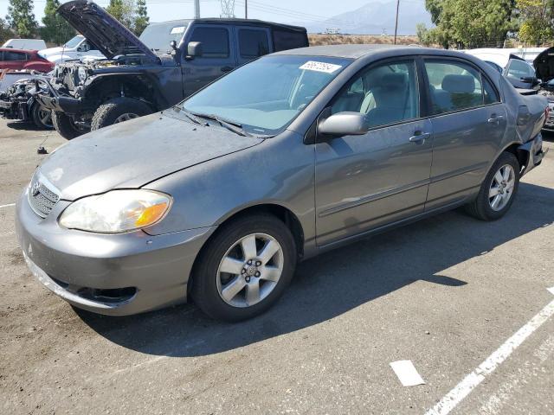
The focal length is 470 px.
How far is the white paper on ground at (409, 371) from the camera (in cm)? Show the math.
Opposite edges: (389, 363), (425, 383)
Actual size ≈ 21.8 cm
Apparent size = √((425 − 389)² + (383 − 363)²) = 41 px
Depth = focal length × actual size / apparent size = 470 × 21.8 / 41 = 249.9 cm
